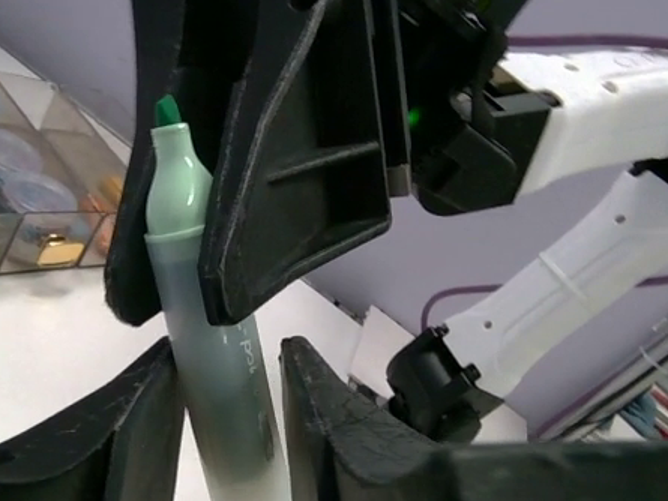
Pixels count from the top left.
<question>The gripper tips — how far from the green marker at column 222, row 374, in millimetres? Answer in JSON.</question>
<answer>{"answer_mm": 27}</answer>
